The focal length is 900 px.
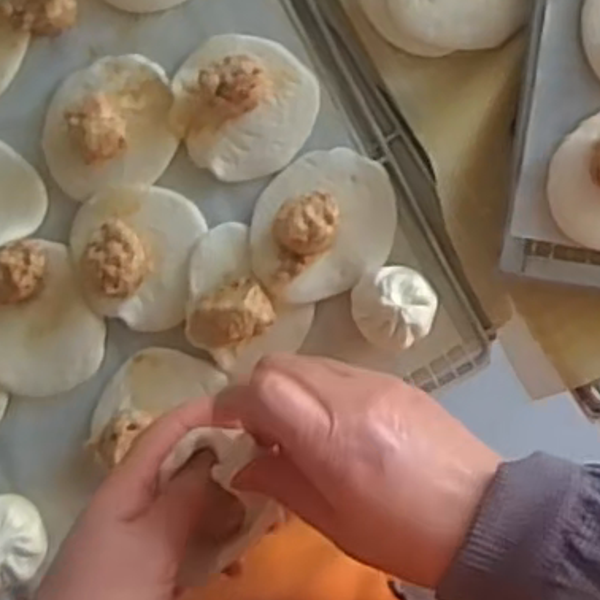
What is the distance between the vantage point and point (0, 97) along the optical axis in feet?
1.907

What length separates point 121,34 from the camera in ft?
1.908

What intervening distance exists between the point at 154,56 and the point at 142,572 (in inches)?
13.33

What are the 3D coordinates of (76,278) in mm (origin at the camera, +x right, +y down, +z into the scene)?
(-144, -14, 585)

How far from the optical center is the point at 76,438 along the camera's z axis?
0.593 meters

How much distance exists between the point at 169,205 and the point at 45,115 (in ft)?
0.331

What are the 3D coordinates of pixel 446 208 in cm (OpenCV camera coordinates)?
(9.6, -6.0, 58.4)

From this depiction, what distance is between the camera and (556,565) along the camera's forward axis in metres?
0.348

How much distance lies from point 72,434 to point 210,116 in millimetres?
224

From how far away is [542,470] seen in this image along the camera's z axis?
37.5 centimetres

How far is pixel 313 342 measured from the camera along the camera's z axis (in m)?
0.590

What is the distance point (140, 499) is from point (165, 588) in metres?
0.045

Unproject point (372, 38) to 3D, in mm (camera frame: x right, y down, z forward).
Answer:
(47, -172, 577)

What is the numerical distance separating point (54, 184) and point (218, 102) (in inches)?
4.82

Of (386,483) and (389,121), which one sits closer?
(386,483)

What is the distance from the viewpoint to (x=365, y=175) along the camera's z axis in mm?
586

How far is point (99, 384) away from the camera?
0.591 metres

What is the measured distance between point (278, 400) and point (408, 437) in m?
0.056

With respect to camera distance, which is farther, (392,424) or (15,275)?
(15,275)

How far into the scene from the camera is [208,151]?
58.6 cm

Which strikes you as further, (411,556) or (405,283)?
(405,283)
